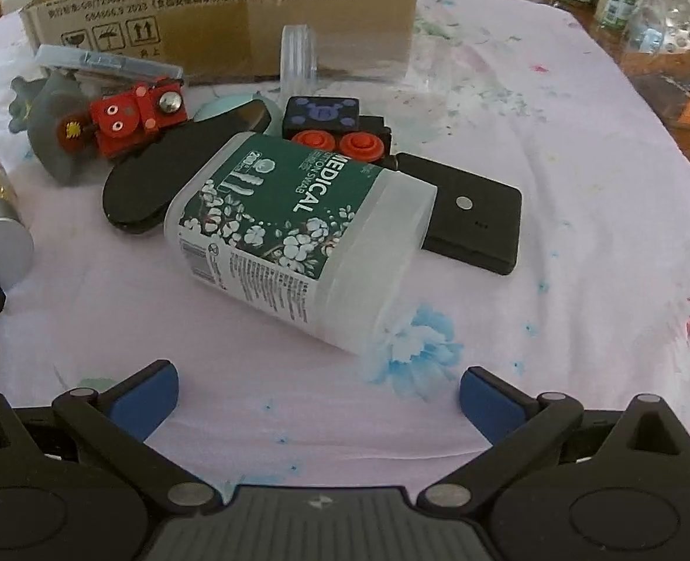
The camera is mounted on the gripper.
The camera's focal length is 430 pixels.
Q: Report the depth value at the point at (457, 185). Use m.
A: 0.201 metres
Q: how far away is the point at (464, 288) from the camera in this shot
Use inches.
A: 7.1 inches
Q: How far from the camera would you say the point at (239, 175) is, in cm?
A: 15.1 centimetres
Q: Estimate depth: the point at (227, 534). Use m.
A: 0.048 metres
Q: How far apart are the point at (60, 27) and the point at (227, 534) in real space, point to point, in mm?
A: 292 millimetres
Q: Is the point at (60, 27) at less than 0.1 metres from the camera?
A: no
